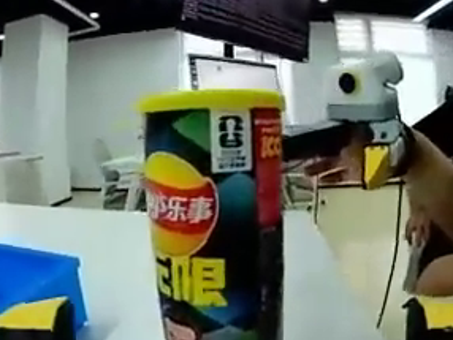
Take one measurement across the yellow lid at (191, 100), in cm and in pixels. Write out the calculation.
Real size ≈ 6.1 cm
Edge pixels: (140, 102), (282, 98)
Apparent size = √((282 - 140)² + (102 - 98)²) = 142 px
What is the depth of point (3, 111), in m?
3.809
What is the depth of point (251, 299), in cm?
13.5
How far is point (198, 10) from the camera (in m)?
0.817
